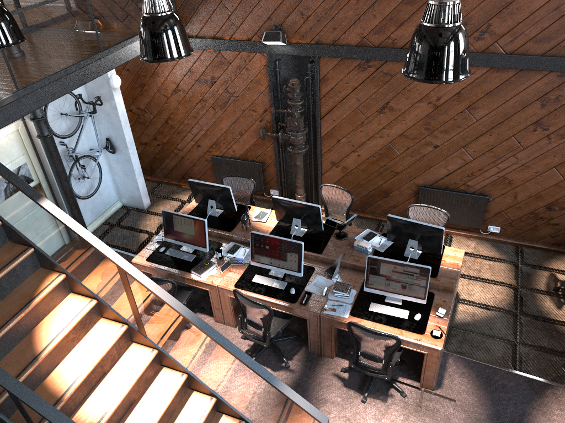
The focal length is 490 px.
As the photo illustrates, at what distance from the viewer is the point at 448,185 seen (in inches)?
294

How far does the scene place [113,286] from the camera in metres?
4.04

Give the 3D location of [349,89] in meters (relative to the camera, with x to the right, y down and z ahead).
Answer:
(0.99, -1.80, 7.20)

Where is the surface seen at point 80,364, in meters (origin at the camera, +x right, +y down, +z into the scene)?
(-1.63, 1.24, 3.95)

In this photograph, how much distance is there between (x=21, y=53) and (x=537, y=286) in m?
7.07

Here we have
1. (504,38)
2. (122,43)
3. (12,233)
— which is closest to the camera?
(12,233)

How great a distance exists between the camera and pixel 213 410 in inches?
175

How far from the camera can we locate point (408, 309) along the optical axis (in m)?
5.61

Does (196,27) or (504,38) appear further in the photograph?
(196,27)

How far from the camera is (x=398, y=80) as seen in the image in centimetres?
684

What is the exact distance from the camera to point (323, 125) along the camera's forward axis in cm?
770

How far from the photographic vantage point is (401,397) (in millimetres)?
5497

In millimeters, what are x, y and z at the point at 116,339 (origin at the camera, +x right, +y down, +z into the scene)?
(-1414, 1091, 4160)

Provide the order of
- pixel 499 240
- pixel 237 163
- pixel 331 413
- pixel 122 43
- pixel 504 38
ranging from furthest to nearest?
pixel 237 163, pixel 499 240, pixel 122 43, pixel 504 38, pixel 331 413

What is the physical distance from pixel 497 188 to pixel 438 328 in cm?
283

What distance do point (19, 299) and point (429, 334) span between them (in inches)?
158

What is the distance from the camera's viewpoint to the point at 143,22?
3801 mm

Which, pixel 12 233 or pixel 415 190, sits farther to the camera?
pixel 415 190

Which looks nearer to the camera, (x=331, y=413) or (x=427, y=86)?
(x=331, y=413)

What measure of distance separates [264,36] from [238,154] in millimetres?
2298

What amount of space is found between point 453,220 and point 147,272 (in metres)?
4.67

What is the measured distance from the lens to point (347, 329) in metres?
5.23

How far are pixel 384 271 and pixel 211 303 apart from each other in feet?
7.61
